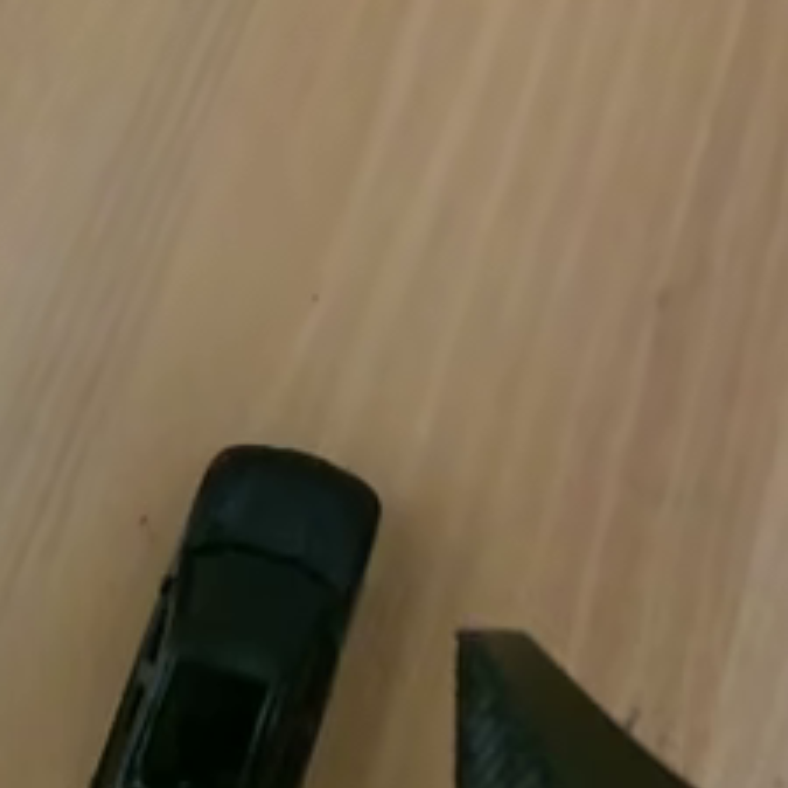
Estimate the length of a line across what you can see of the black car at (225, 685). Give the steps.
Physical size ≈ 2.7 cm
Edge pixels: (138, 656), (321, 717)
Size in pixels = sqrt((321 - 138)^2 + (717 - 656)^2) = 193 px
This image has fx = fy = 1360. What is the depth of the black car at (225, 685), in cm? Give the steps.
Depth = focal length * physical size / size in pixels = 1360 * 2.7 / 193 = 19.0 cm
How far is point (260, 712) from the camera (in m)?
0.184
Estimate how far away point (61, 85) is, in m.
0.237
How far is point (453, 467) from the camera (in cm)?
21.5
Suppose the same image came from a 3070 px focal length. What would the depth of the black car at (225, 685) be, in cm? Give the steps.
Depth = focal length * physical size / size in pixels = 3070 * 2.7 / 193 = 42.9 cm
